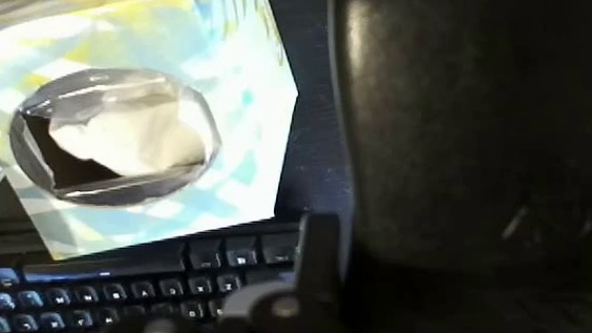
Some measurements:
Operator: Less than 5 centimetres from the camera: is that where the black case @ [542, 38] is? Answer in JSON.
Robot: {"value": false}
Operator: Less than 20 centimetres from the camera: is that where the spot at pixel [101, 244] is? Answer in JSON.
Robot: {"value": false}
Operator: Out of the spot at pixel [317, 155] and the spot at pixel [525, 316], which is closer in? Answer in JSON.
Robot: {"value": "spot at pixel [525, 316]"}
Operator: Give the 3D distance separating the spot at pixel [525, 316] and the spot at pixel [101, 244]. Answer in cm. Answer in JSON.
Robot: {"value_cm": 27.1}
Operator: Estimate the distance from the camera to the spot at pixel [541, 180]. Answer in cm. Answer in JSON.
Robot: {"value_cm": 13.0}
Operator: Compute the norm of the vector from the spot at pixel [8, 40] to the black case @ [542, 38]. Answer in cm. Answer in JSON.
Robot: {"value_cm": 25.3}
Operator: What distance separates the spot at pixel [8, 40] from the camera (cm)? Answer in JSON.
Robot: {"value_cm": 32.2}
